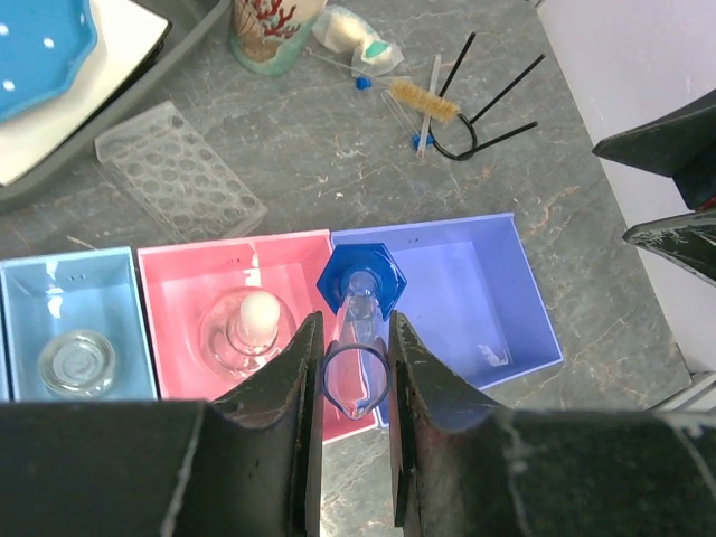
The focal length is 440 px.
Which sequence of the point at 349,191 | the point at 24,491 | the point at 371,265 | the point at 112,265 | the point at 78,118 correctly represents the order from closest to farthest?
1. the point at 24,491
2. the point at 371,265
3. the point at 112,265
4. the point at 78,118
5. the point at 349,191

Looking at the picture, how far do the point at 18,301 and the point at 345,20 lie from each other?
1.395ft

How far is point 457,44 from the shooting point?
0.655m

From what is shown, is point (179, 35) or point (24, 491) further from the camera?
point (179, 35)

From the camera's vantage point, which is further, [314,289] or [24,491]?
[314,289]

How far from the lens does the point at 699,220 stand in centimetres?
26.6

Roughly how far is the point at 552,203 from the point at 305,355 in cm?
62.0

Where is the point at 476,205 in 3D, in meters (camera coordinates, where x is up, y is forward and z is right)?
(0.084, 0.570, 0.145)

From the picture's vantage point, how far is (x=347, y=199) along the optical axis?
19.14 inches

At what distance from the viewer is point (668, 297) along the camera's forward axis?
71.8 cm

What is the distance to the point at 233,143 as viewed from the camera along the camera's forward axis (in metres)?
0.446

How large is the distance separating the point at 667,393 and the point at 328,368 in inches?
27.25

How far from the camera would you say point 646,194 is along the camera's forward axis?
2.331ft

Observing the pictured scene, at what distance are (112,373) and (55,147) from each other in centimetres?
19.6

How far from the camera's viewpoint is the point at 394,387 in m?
0.124

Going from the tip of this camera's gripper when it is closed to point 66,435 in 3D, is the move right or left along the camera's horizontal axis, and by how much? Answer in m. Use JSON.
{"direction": "left", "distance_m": 0.021}

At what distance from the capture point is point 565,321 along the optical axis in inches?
22.75

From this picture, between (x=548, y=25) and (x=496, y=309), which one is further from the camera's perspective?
(x=548, y=25)

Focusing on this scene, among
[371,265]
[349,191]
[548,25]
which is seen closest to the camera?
[371,265]

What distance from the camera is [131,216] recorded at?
1.254 feet

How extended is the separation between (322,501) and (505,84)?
0.628m

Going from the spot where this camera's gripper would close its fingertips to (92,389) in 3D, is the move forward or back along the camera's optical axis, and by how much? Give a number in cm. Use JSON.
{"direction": "forward", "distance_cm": 10.8}

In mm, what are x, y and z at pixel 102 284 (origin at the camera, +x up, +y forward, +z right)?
(-12, 347, -209)

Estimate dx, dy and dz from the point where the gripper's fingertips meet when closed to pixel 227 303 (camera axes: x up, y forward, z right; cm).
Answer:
(-0.9, 20.8, -11.0)

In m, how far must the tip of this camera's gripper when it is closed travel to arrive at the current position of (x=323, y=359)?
0.030

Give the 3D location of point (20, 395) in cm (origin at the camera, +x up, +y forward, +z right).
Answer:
(-7.4, 25.7, -20.4)

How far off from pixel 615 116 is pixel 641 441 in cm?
85.5
